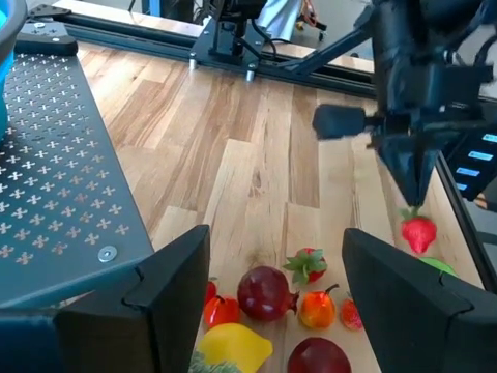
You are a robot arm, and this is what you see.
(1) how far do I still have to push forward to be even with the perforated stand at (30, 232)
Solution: 6.6 centimeters
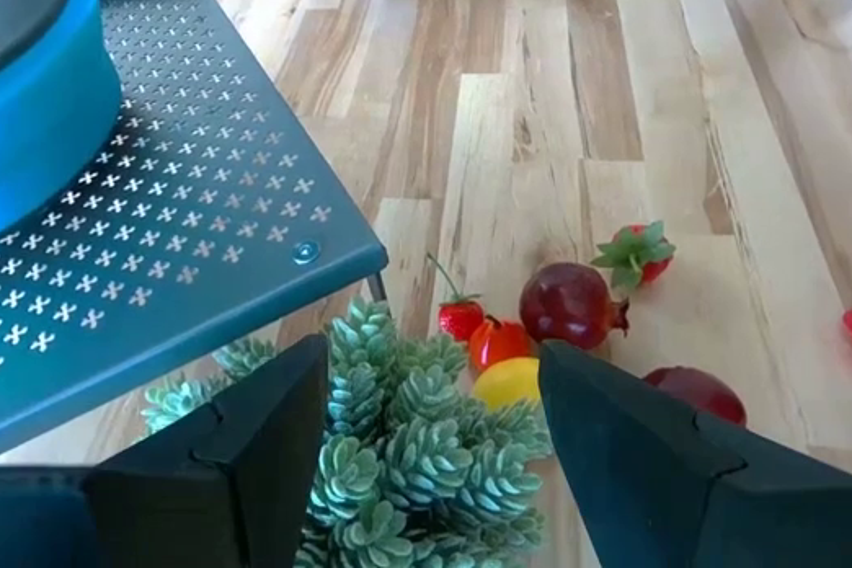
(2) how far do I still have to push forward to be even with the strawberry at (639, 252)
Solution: 19.1 centimeters
